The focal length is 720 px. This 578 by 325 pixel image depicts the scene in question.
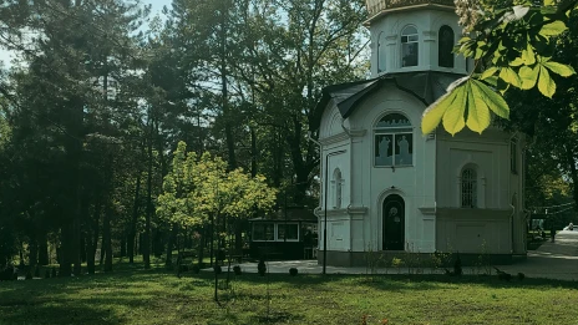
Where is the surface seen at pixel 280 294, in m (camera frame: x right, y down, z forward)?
(-0.18, 3.29, 18.27)

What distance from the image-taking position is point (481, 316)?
518 inches

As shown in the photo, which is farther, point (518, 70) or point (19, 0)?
point (19, 0)

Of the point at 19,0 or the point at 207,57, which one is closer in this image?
the point at 19,0

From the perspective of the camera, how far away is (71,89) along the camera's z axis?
17.0 metres

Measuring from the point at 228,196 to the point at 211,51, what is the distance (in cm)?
1974

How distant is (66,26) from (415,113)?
58.9 ft

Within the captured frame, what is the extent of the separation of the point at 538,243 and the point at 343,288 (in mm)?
33115

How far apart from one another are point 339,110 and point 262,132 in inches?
738

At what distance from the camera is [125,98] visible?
128 ft

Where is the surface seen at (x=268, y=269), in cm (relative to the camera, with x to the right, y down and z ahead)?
(-83, 444, 3038)

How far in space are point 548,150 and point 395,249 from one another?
7.53 m

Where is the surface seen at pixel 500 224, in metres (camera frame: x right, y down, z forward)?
(9.14, 2.69, 30.76)

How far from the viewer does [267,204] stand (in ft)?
102

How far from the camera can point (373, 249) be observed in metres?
30.2

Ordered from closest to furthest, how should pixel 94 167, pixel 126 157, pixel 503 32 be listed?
pixel 503 32
pixel 94 167
pixel 126 157

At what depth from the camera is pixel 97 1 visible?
19859 millimetres

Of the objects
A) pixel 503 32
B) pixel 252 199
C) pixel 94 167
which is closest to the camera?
pixel 503 32

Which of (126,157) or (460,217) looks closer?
(460,217)

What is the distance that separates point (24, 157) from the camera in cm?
3446

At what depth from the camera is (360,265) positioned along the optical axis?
99.7 ft

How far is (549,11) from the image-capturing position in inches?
136

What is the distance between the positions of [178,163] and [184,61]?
17.1 meters
